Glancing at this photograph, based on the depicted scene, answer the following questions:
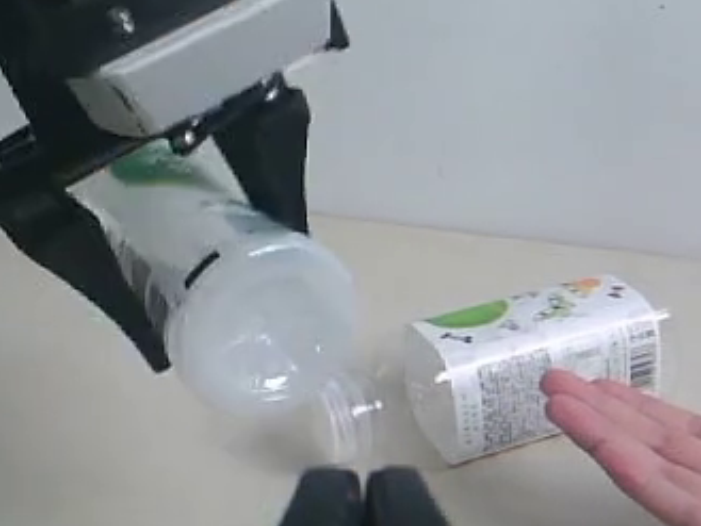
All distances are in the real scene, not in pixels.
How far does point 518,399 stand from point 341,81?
360 mm

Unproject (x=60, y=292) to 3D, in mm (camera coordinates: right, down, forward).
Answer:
(-208, 21, 757)

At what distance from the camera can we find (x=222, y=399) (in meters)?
0.32

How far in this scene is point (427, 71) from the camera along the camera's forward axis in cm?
74.7

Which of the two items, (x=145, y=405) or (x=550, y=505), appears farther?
(x=145, y=405)

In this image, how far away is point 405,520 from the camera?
0.332 ft

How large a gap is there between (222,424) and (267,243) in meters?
0.28

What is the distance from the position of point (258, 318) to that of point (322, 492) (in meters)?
0.21

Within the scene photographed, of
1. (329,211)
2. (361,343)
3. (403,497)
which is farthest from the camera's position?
(329,211)

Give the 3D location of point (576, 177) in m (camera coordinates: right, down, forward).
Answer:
(0.157, -0.059, 0.729)

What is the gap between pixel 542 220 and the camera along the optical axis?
29.81 inches

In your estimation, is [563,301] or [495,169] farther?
[495,169]

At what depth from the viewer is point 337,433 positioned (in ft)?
1.62

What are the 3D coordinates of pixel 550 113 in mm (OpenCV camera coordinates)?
(137, -102, 716)

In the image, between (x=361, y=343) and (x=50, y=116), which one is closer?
(x=50, y=116)

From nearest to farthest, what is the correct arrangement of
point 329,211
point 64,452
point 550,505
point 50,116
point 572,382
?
point 50,116 → point 572,382 → point 550,505 → point 64,452 → point 329,211

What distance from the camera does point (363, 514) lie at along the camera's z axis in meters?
0.10

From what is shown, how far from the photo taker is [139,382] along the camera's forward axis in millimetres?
628

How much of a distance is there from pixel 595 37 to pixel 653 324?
23.8cm

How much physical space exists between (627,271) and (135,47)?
51.6 centimetres

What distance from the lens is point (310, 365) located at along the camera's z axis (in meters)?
0.33

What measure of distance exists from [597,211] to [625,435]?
1.244ft

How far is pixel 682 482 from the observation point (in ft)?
1.17
